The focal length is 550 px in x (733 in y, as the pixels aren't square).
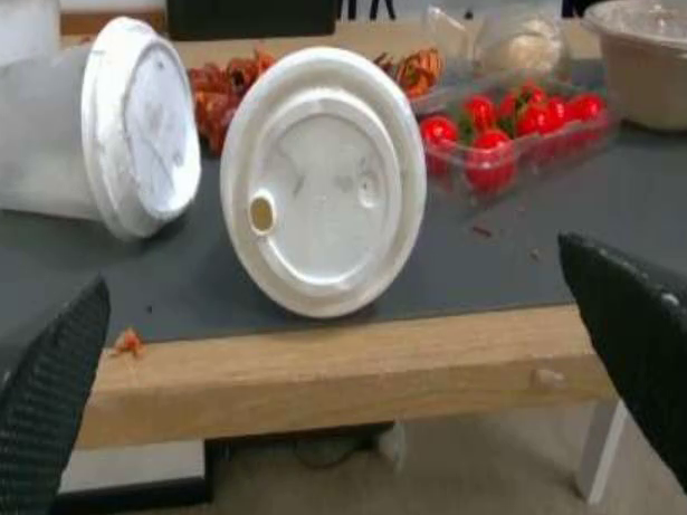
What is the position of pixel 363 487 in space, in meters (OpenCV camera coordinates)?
(0.038, 0.372, 1.198)

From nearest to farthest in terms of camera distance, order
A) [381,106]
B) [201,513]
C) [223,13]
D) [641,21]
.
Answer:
[381,106] < [641,21] < [223,13] < [201,513]

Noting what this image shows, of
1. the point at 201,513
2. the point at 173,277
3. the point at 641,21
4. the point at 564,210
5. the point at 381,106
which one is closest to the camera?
the point at 381,106

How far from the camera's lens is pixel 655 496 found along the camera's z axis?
1.26 m

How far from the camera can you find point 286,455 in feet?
4.07

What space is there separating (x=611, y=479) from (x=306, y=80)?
1290 millimetres

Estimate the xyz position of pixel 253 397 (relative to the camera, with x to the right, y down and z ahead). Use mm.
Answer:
(-39, 44, 230)

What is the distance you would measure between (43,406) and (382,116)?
17.2cm

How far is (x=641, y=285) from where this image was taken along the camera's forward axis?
9.5 cm

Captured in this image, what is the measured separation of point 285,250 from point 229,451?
1080 millimetres

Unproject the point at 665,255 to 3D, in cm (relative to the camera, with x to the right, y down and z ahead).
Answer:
(17.8, -0.1, 32.3)

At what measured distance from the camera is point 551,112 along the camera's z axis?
41.7cm

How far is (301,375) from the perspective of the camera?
23.1 cm

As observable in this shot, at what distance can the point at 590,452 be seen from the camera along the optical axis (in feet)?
3.95

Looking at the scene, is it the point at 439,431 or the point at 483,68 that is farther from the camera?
the point at 439,431

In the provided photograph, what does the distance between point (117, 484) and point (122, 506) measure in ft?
0.12

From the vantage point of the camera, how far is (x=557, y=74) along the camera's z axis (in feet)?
1.70

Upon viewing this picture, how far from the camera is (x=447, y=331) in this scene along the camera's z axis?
25.9 centimetres

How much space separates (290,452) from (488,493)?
43.4 cm

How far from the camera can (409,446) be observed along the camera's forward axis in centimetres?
129.7

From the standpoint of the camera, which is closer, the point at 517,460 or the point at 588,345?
the point at 588,345

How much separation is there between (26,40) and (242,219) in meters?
0.26

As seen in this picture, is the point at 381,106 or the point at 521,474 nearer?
the point at 381,106
